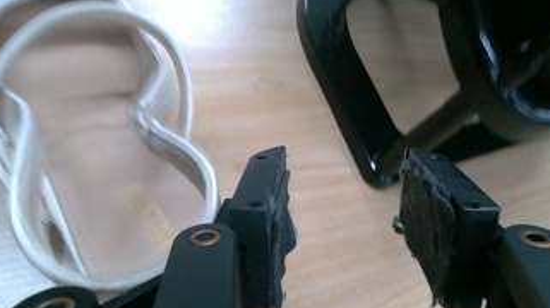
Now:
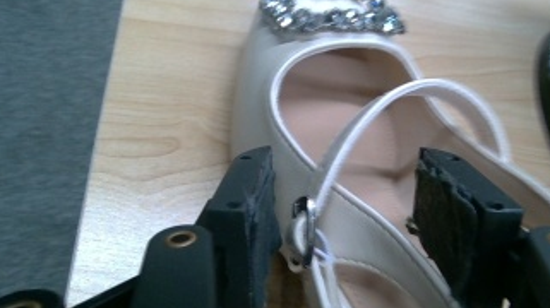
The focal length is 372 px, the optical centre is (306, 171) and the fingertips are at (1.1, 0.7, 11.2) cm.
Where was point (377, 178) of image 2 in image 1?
[114, 98]
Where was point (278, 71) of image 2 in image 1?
out of view
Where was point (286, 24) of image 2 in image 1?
out of view
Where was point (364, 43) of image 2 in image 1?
out of view
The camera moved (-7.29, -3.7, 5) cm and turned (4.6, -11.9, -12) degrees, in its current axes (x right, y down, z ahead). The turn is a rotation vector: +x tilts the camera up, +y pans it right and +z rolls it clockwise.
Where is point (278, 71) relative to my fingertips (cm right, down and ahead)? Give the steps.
Match in image 1: out of view, so can't triangulate
Depth ≈ 11.8 cm
Right of the camera = (x - centre x) * depth / focal length = (278 - 306) * 11.8 / 372 = -0.9 cm
Down from the camera = (y - centre y) * depth / focal length = (71 - 171) * 11.8 / 372 = -3.2 cm
Offset = (right, down, depth) - fingertips = (-0.9, -3.2, 11.8) - (1.1, 0.7, 11.2) = (-2.0, -3.9, 0.6) cm
Between the fingers? no
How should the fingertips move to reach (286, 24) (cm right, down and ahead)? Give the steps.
Match in image 1: out of view, so can't triangulate
Depth ≈ 13.5 cm
Right of the camera = (x - centre x) * depth / focal length = (286 - 306) * 13.5 / 372 = -0.7 cm
Down from the camera = (y - centre y) * depth / focal length = (24 - 171) * 13.5 / 372 = -5.3 cm
Offset = (right, down, depth) - fingertips = (-0.7, -5.3, 13.5) - (1.1, 0.7, 11.2) = (-1.8, -6.0, 2.3) cm
Between the fingers? no
